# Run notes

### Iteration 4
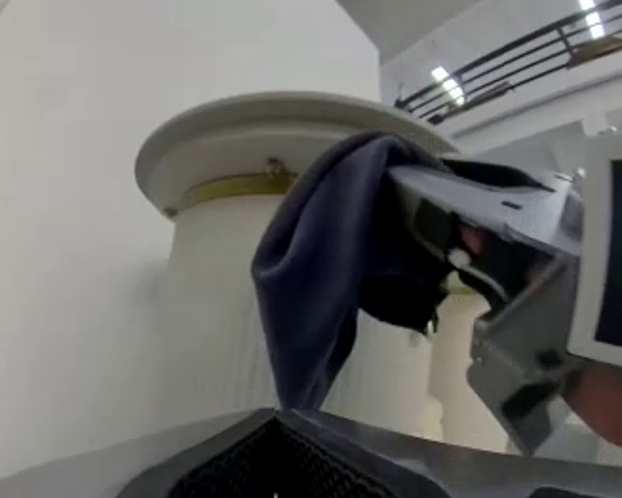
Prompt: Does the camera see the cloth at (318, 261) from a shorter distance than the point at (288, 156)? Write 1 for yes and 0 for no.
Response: 1

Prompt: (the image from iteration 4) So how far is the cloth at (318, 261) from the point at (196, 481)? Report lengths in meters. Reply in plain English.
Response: Around 0.107 metres.


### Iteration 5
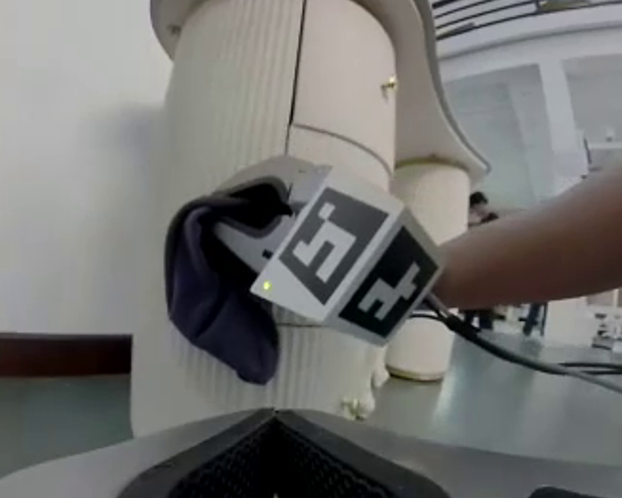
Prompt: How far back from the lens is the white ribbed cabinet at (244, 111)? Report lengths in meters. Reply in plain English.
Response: 0.305 metres.

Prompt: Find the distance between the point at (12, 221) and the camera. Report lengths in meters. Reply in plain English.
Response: About 0.405 metres from the camera.

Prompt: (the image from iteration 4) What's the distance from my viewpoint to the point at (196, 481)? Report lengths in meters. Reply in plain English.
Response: That's 0.058 metres.

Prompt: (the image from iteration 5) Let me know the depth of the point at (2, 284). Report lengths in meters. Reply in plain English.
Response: I'd estimate 0.388 metres.

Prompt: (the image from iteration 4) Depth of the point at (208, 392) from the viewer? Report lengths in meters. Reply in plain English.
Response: I'd say 0.243 metres.

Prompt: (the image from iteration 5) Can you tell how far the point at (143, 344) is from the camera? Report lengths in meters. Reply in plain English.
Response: Around 0.318 metres.

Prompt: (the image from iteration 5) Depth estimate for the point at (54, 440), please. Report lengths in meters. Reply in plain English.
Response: The camera is 0.282 metres from the point at (54, 440).

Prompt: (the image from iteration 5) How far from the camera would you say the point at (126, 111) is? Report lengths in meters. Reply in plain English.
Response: It's 0.578 metres away.

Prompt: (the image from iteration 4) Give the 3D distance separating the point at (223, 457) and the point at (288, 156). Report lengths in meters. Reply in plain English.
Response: Estimated: 0.234 metres.

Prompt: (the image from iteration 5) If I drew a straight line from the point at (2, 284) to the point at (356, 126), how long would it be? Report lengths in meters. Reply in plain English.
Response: 0.712 metres or so.

